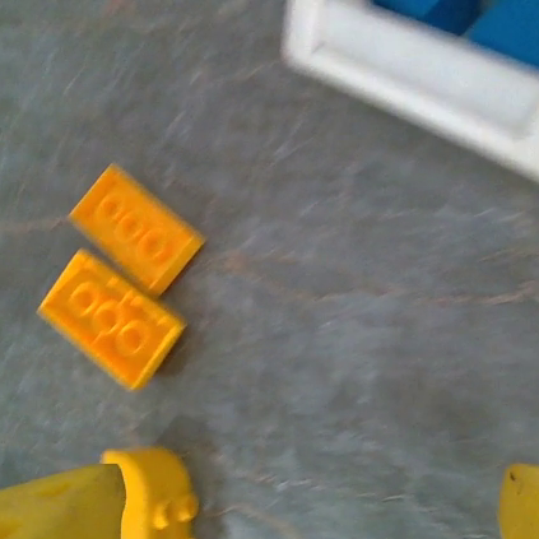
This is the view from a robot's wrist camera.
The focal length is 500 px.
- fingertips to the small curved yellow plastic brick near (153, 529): 11.0 cm
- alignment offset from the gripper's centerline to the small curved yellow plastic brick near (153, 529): left 5.6 cm; down 7.8 cm
